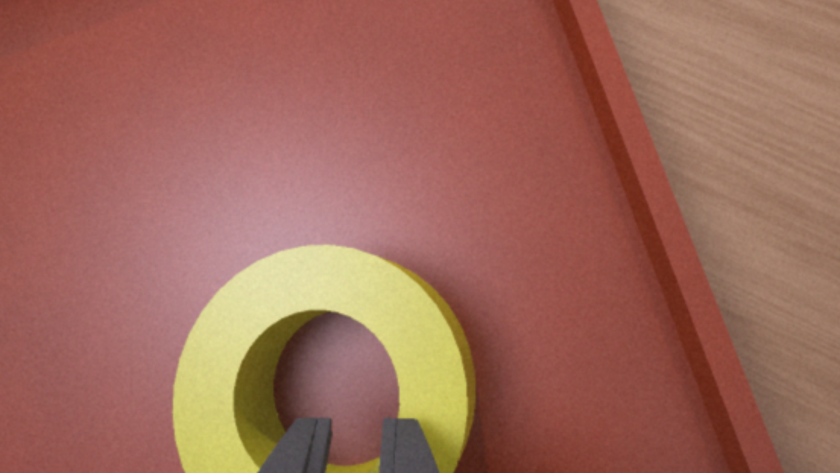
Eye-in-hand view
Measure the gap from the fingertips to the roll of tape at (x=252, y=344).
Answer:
~2.6 centimetres
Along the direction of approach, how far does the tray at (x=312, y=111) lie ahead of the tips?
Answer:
~5.5 centimetres
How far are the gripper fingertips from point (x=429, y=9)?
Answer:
~9.3 centimetres
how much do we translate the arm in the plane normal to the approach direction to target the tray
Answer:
left by 1.4 centimetres, up by 4.3 centimetres
